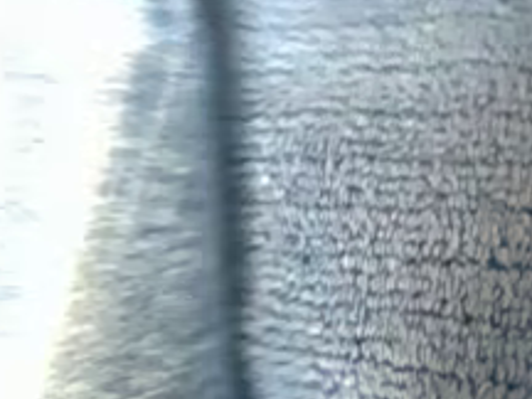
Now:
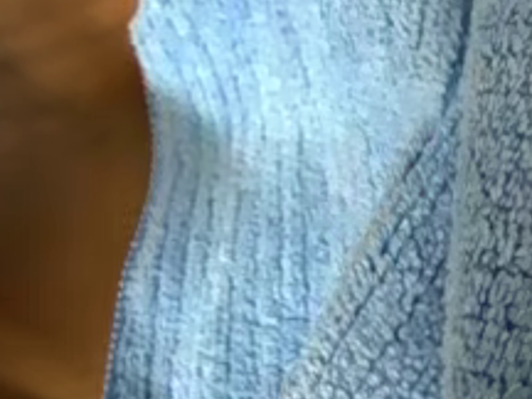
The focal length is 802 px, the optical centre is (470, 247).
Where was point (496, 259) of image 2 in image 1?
moved
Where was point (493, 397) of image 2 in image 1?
moved
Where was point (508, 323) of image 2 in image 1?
moved
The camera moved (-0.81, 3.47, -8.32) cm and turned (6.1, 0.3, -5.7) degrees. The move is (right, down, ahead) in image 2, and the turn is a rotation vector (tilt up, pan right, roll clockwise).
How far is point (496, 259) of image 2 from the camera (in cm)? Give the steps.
Match in image 1: it moved, so can't triangulate
Estimated depth ≈ 11.6 cm
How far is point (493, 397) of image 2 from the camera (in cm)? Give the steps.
Match in image 1: it moved, so can't triangulate
Estimated depth ≈ 11.0 cm
